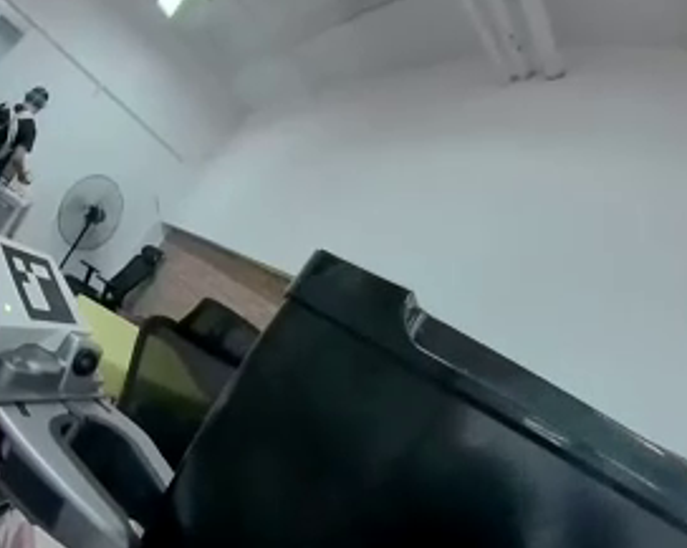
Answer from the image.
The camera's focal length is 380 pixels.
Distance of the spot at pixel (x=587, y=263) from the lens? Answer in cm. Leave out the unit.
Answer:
92.7
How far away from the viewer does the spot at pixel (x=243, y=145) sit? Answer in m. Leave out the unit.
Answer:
4.063
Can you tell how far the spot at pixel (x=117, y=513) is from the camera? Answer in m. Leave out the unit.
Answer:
0.145
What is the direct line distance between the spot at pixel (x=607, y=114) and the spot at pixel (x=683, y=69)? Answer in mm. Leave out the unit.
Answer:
451
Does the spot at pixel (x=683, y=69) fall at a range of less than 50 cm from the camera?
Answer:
No
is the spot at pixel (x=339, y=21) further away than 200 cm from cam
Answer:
Yes
